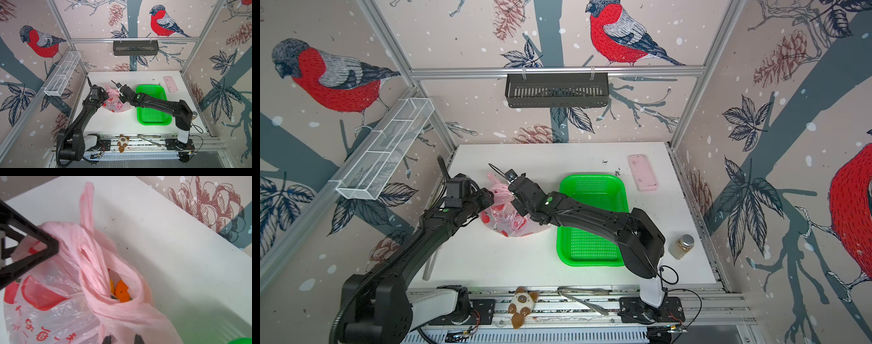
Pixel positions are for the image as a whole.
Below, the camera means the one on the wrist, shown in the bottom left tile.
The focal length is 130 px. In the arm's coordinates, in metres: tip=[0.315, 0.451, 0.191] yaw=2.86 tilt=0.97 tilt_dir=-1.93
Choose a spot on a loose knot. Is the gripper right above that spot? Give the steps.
Loose knot: pixel (98, 281)
Going straight down, the gripper lands at: (110, 342)
Gap right in the picture ≈ -0.021 m
Gap up in the picture ≈ 0.051 m
Picture right, in the arm's axes = (cos(yaw), sin(yaw)) = (cos(2.86), sin(2.86)) = (-0.961, 0.278)
Picture up, in the arm's axes = (-sin(yaw), cos(yaw)) = (-0.278, -0.961)
Move = gap right × picture right + gap up × picture up = -0.021 × (-0.961, 0.278) + 0.051 × (-0.278, -0.961) = (0.006, -0.055) m
New position = tip + move = (0.315, 0.451) + (0.006, -0.055) = (0.321, 0.396) m
Length of the move = √(0.006² + (-0.055)²) = 0.055 m
Lined up (within 0.02 m)? 0.055 ≥ 0.02, so no
